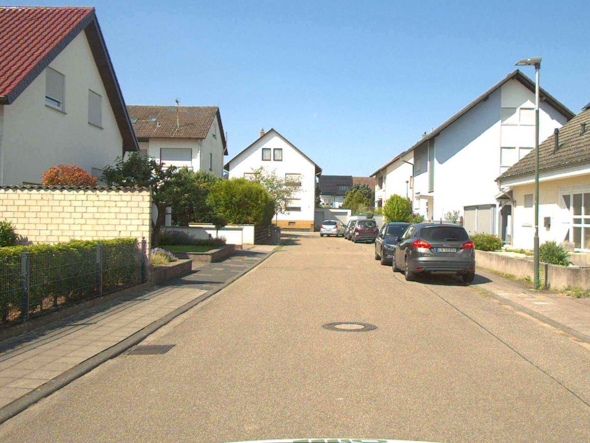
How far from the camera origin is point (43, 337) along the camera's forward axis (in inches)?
305

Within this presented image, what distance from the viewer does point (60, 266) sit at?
974 cm

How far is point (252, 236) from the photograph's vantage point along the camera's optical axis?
35083mm

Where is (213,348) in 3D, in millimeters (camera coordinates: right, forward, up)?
(-990, 7271, -1470)

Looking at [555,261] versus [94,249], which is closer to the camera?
[94,249]

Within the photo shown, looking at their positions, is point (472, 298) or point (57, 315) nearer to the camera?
point (57, 315)

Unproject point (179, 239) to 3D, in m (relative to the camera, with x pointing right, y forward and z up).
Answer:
(-4.90, 25.43, -0.74)

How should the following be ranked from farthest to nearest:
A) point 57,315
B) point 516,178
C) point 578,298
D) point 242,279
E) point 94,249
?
point 516,178 → point 242,279 → point 578,298 → point 94,249 → point 57,315

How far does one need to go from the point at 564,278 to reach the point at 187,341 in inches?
362

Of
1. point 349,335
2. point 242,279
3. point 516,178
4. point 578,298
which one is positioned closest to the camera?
point 349,335

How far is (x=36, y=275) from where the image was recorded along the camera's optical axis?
881 cm

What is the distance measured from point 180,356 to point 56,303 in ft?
12.8

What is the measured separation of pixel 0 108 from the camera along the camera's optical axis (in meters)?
16.4

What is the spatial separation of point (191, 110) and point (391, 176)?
27757 mm

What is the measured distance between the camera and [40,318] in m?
8.91

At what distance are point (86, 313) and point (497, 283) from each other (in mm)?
10065

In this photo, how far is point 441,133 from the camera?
42093 millimetres

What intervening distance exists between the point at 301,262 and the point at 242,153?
4955cm

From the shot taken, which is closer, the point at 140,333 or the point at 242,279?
the point at 140,333

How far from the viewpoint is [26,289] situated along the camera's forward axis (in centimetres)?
803

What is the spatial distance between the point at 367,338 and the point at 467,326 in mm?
2085

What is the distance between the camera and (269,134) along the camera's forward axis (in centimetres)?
6997

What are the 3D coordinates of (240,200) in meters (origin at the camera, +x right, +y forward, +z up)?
(-3.17, 34.80, 1.15)
